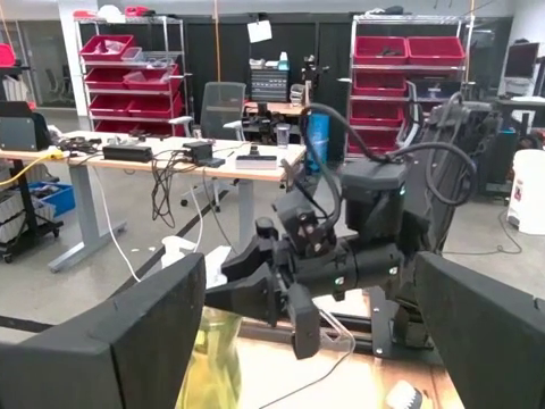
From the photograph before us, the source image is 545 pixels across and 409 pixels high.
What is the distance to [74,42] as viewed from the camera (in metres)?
5.009

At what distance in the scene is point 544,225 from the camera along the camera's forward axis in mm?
2934

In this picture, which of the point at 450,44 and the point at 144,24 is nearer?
the point at 450,44

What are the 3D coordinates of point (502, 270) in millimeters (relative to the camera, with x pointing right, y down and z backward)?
(1552, 448, -2425)

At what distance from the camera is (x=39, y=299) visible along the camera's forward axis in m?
2.133

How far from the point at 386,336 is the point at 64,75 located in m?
5.995

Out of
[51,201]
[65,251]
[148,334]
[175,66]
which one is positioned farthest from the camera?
[175,66]

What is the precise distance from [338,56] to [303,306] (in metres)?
4.166

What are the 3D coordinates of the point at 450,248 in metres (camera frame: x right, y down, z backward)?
(1.338, 0.329, -2.726)

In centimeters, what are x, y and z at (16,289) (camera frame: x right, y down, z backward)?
(-153.7, 50.8, -221.4)

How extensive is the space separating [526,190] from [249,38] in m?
3.265

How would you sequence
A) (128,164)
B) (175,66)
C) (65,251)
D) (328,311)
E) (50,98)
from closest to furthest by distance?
(328,311) → (128,164) → (65,251) → (175,66) → (50,98)

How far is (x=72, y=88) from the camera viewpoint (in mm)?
5295

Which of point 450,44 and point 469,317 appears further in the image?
point 450,44

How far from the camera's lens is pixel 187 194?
348.2 centimetres

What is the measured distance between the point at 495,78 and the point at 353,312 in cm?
425.3

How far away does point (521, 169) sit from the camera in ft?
9.589

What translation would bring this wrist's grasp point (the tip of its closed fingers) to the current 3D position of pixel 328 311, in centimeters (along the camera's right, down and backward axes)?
(9.1, 17.6, -55.9)

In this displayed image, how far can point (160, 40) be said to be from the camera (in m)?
4.549

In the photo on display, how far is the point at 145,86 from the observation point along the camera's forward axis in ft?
14.661

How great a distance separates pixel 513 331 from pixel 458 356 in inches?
0.82

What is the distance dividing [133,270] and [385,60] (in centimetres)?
312.9

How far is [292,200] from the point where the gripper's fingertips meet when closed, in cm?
24.1

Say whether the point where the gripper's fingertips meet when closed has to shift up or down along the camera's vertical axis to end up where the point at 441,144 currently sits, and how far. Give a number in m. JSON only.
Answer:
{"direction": "up", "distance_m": 0.090}

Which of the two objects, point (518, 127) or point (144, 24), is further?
point (144, 24)

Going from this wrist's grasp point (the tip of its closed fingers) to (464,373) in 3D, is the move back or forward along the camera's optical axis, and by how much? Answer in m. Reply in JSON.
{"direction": "back", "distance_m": 0.027}

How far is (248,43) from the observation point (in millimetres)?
4326
